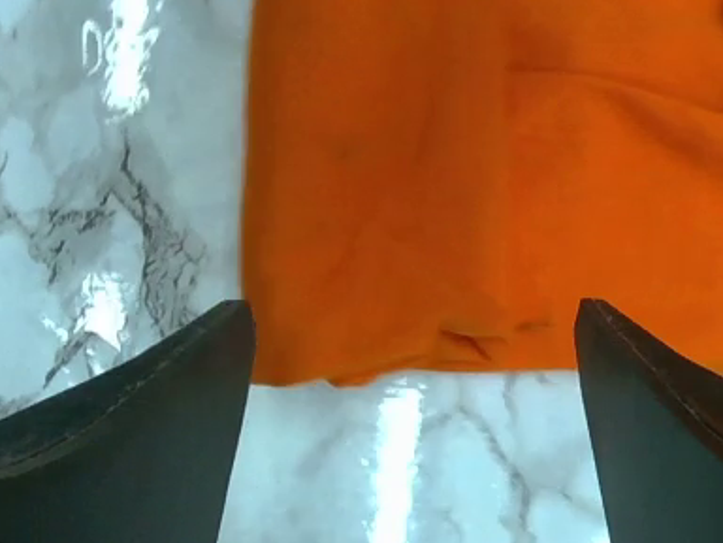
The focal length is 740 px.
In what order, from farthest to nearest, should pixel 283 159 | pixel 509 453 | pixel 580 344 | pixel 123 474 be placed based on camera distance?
pixel 509 453 > pixel 283 159 > pixel 580 344 > pixel 123 474

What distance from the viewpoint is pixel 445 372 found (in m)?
0.237

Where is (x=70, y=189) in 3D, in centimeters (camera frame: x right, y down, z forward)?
(-8.5, -2.4, 22.5)

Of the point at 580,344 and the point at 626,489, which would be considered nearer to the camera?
the point at 626,489

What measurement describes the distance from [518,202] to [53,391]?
0.150m

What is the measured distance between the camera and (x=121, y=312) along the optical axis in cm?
22.9

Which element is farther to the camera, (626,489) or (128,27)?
(128,27)

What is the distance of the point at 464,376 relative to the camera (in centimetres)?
23.9

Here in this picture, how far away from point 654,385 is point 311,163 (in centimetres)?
13.7

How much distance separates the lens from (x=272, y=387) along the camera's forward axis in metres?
0.216

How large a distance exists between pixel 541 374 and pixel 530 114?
85 mm

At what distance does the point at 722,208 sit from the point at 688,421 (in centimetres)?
16.9

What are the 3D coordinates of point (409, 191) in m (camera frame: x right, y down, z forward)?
(0.014, -0.024, 0.217)

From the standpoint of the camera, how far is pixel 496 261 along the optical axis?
0.219 metres

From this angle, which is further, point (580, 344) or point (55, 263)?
point (55, 263)

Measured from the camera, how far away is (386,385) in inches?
9.33

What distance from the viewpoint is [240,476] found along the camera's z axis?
236 mm

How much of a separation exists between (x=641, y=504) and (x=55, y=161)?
0.188 metres

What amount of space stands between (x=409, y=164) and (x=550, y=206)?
0.155 ft

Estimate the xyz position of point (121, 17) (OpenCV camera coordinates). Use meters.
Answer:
(-0.071, -0.075, 0.222)

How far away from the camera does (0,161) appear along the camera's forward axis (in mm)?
223

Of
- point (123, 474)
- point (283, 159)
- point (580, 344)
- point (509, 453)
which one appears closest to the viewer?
point (123, 474)

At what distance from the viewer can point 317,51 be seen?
0.212m
